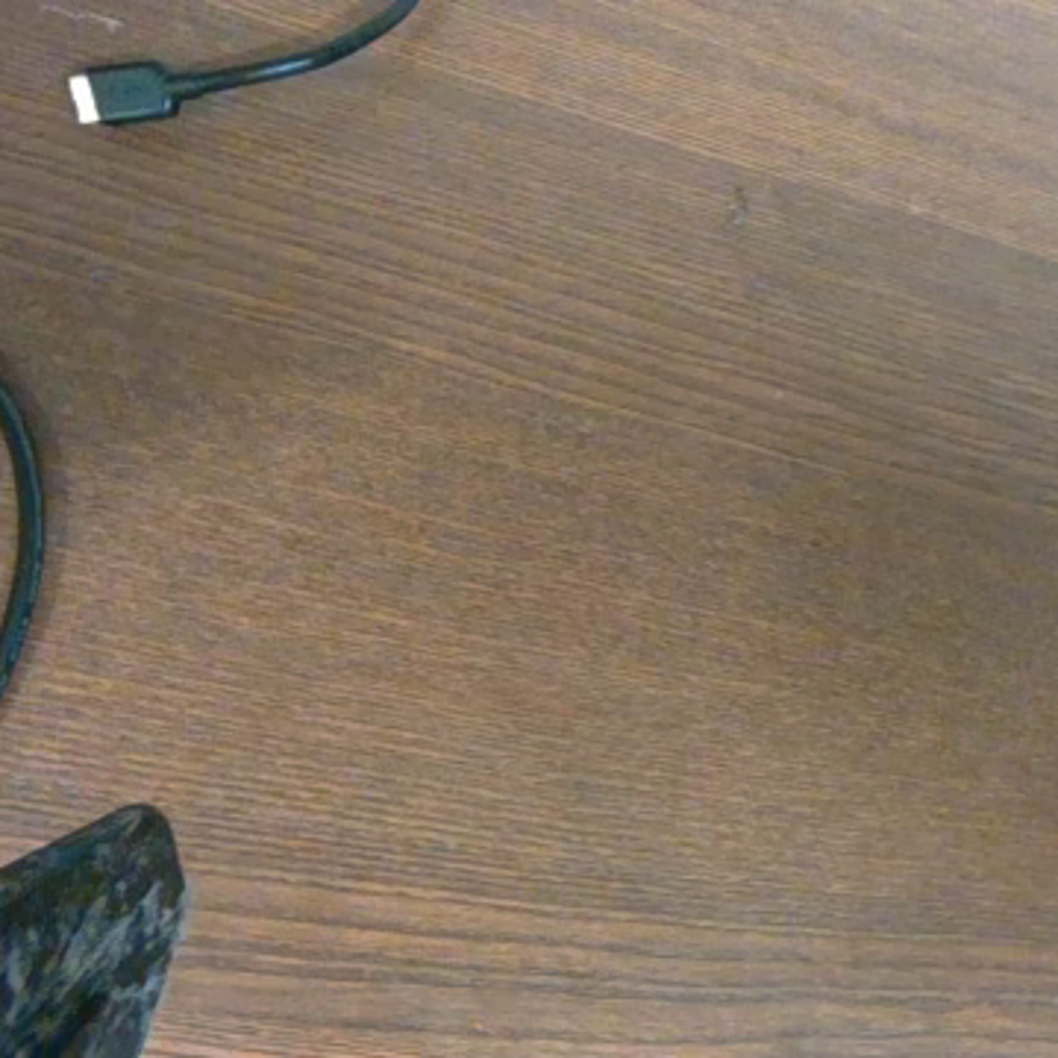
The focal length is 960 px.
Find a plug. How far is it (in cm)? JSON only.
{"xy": [121, 92], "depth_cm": 27.1}
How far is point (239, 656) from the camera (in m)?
0.238
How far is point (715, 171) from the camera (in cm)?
32.3
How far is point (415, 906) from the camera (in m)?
0.230
